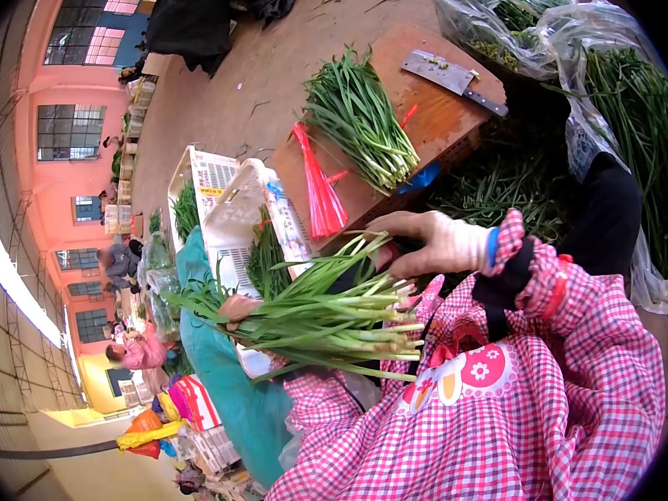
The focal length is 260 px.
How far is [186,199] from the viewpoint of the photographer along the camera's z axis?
3.609 ft

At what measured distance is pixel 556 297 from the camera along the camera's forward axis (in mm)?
194

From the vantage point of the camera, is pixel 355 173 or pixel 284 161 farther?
pixel 284 161

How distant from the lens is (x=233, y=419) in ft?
2.688

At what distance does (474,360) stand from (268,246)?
0.785 metres

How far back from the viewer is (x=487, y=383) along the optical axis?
223 millimetres

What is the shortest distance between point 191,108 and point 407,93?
2115 millimetres

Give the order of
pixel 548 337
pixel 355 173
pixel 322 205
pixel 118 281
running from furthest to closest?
pixel 118 281 > pixel 322 205 > pixel 355 173 > pixel 548 337

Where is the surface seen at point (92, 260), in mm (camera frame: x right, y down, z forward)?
(-5914, 225, 4194)

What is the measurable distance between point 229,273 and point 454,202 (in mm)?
841

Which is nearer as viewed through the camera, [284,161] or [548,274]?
[548,274]

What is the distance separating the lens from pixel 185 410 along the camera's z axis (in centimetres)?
155.5

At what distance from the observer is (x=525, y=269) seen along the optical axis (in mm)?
221

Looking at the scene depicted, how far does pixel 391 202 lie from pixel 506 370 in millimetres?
544

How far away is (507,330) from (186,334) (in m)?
1.106

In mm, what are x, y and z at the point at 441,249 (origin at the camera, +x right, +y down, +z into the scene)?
(117, -1, 262)

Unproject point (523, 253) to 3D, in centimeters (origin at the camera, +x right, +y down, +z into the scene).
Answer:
(20.6, 0.2, 22.3)

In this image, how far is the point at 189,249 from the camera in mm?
1012

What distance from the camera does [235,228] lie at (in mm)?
1035

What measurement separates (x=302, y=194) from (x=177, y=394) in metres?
2.023

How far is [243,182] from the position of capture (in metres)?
0.814

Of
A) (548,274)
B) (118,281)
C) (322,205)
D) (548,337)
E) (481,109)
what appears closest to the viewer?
(548,274)
